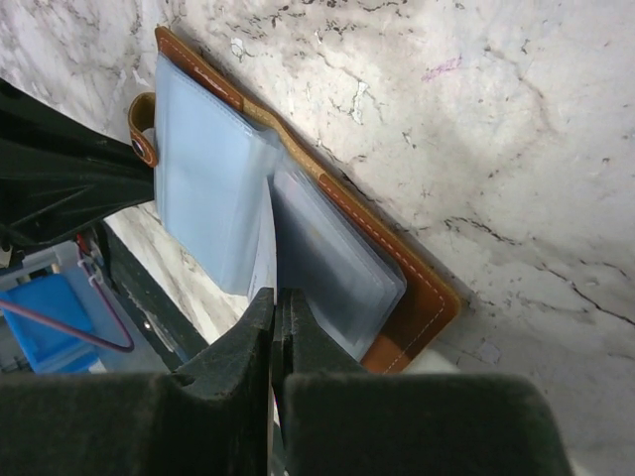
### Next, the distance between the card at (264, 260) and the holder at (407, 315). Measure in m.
0.059 metres

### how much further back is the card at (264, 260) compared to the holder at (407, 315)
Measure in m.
0.031 metres

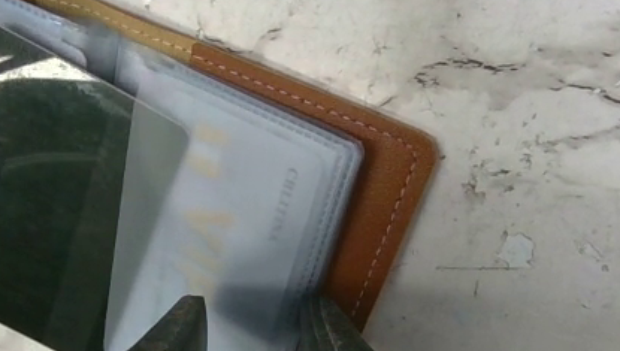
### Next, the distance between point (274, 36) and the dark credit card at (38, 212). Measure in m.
0.078 metres

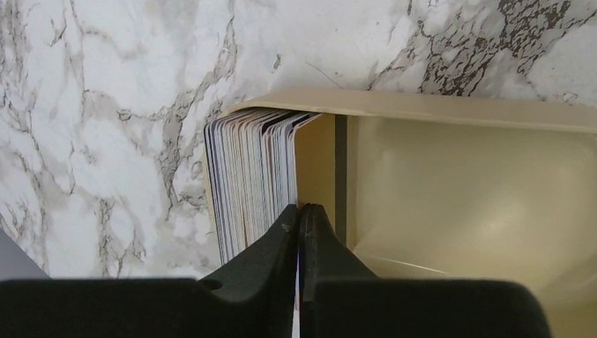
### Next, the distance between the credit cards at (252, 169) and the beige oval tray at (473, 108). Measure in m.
0.086 metres

